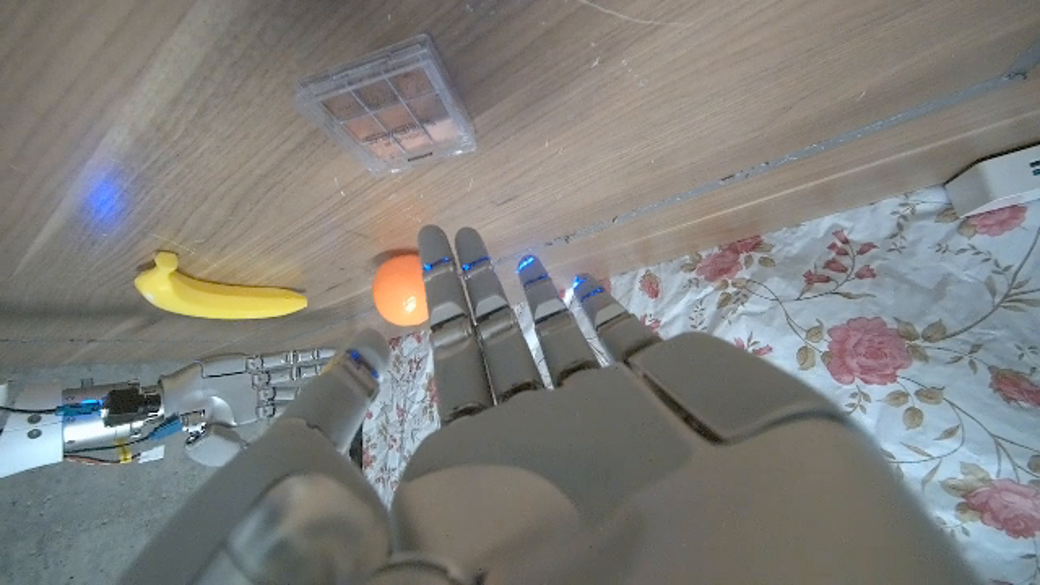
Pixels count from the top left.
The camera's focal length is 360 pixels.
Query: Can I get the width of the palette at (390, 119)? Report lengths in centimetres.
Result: 7.1 centimetres
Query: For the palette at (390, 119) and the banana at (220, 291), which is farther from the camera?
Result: the banana
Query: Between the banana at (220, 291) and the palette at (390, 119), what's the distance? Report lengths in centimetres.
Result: 33.2 centimetres
